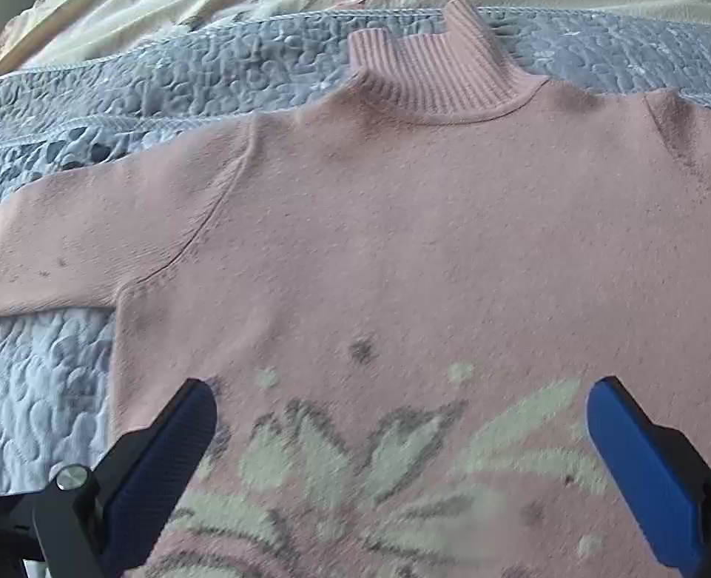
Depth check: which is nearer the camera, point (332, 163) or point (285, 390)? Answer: point (285, 390)
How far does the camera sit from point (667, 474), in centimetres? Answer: 6.5 centimeters
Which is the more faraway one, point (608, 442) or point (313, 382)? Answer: point (313, 382)
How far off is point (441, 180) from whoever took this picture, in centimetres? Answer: 31.0 centimeters
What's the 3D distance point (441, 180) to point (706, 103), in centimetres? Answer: 27.9 centimeters
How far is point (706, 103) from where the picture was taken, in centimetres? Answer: 30.2 centimeters
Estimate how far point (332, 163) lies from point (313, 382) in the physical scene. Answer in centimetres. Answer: 17.3 centimeters
